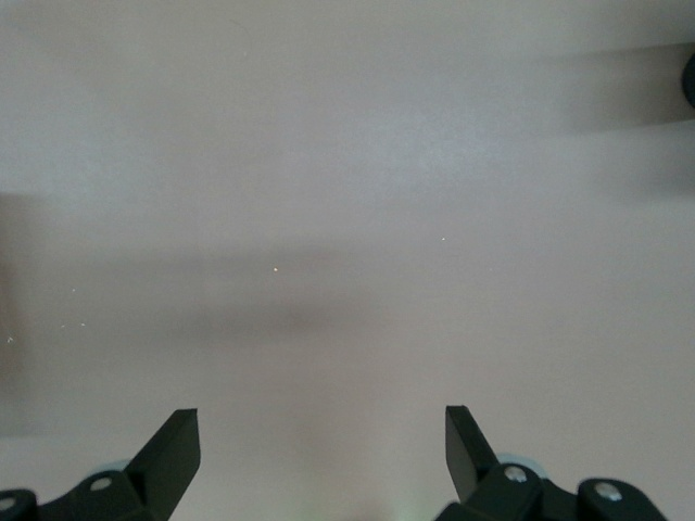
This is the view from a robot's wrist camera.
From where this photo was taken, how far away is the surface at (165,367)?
65.2 centimetres

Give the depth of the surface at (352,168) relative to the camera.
58.9 centimetres

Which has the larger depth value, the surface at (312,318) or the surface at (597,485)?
The surface at (312,318)

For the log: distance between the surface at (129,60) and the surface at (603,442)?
89.3 centimetres

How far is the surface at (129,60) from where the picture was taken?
57.6 centimetres

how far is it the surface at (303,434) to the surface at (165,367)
24.0 centimetres

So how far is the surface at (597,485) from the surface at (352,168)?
52.5 centimetres

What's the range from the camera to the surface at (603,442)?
64.1 centimetres

